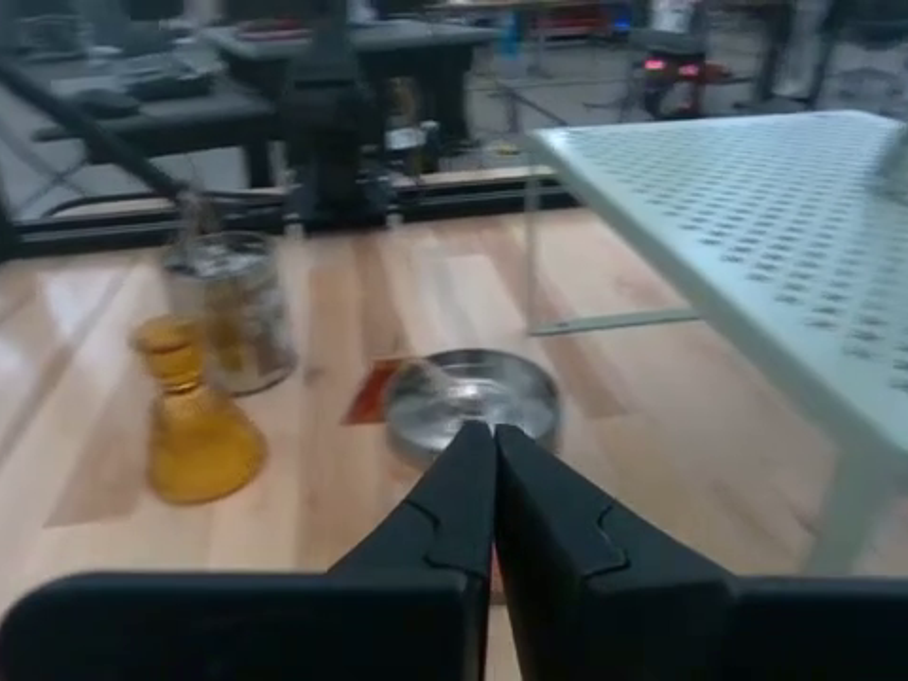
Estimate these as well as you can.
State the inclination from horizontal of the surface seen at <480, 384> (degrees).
4 deg

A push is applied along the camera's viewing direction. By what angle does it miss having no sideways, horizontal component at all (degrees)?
59 deg

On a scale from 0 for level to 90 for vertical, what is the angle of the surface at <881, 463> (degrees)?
89 deg

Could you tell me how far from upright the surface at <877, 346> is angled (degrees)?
88 deg

